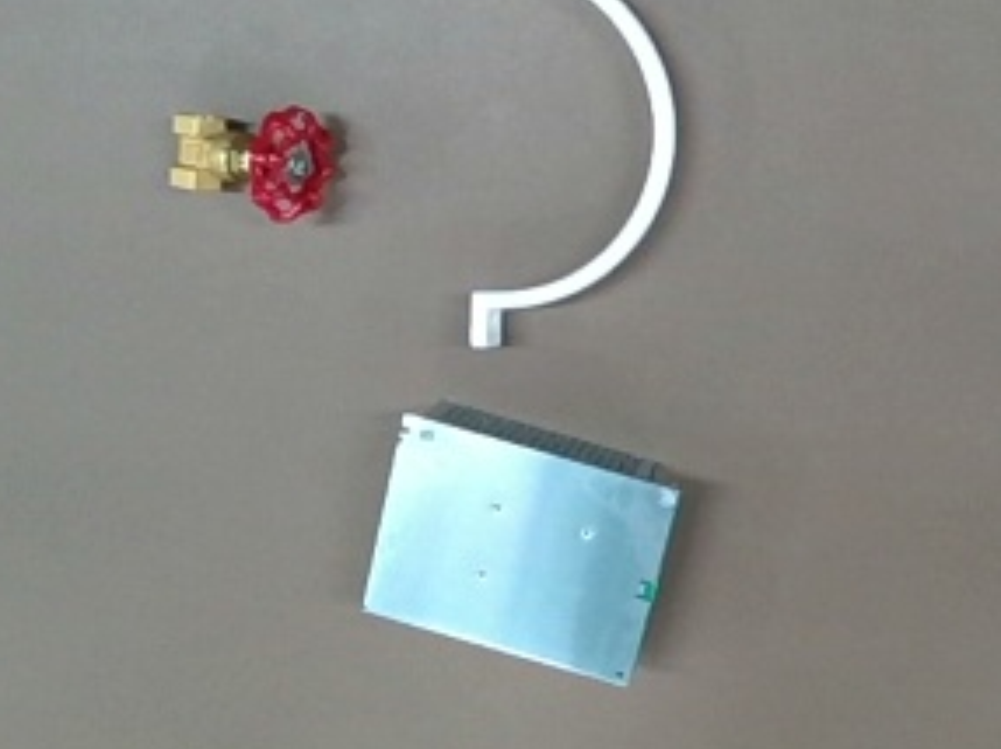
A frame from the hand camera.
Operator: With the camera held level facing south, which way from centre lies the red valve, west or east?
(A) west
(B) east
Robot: B
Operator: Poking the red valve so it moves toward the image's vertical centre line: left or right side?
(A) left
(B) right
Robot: A
